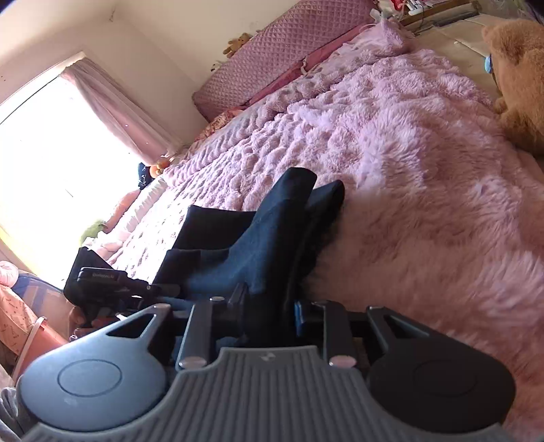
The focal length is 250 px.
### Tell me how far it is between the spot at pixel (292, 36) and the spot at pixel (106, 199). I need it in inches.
Approximately 94.7 inches

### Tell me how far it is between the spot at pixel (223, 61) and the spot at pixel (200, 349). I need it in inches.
Approximately 114.3 inches

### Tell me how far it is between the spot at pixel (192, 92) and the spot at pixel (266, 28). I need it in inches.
Approximately 46.7 inches

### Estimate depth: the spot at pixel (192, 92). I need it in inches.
Approximately 99.3 inches

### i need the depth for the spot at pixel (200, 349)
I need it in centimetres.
Approximately 6.0 centimetres

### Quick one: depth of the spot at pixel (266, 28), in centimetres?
Approximately 172.3 centimetres

